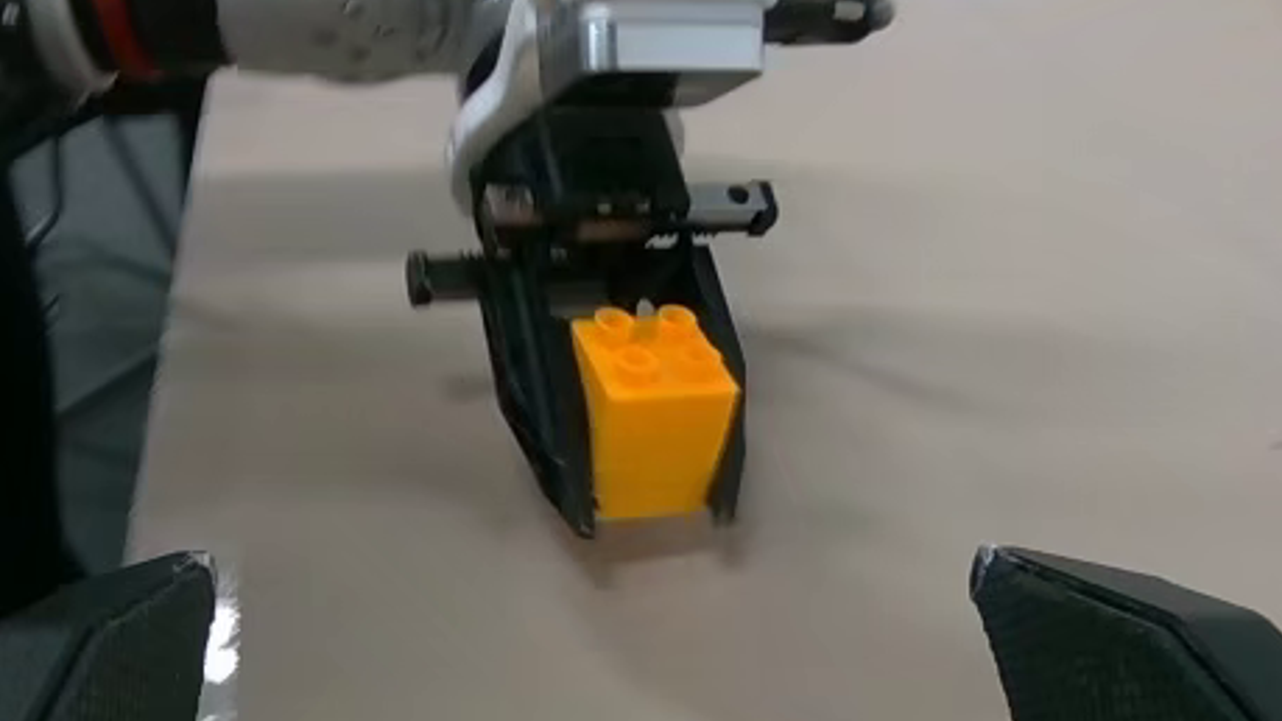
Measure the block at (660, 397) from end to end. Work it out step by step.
Physical size ≈ 4.9 cm
Endpoints: (648, 316), (677, 512)
Size in pixels = √((677 - 648)² + (512 - 316)²) = 198 px
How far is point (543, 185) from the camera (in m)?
0.271
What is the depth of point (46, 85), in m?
0.317
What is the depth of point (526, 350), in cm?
27.3
